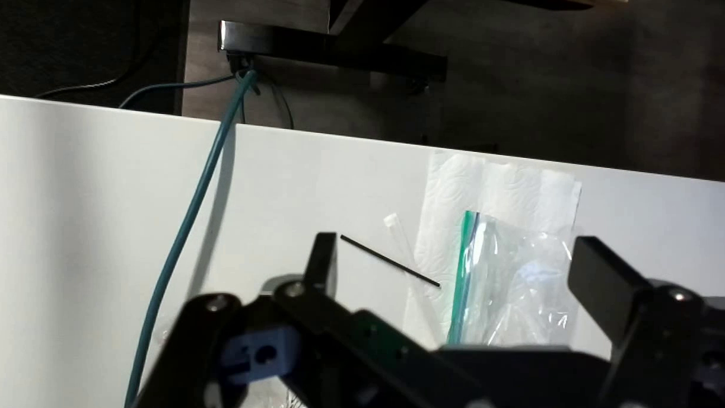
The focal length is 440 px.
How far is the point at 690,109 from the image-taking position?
162.4cm

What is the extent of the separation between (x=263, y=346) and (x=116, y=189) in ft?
1.06

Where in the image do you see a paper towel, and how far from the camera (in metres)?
(463,178), 0.452 metres

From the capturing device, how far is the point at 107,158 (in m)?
0.37

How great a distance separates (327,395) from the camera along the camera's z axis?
9.8 centimetres

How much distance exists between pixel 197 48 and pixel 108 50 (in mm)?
207

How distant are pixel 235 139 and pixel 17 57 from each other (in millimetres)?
1013

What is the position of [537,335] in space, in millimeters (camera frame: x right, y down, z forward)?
(199, 150, 491)

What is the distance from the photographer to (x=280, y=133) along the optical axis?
1.326 ft

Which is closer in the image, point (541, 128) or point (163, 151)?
point (163, 151)

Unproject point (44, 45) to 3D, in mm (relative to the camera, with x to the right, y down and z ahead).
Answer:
(-767, -384, 1069)

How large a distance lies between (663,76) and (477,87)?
771 mm

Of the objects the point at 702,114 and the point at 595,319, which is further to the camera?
the point at 702,114

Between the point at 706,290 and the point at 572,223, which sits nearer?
the point at 572,223

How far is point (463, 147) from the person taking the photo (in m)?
1.39

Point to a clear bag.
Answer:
[516, 280]

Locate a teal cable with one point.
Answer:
(193, 209)

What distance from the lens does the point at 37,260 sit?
0.37 meters

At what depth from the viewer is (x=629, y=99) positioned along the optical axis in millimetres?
1545

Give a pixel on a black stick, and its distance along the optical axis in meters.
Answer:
(390, 261), 0.442 meters

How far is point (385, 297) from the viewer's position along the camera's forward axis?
447mm
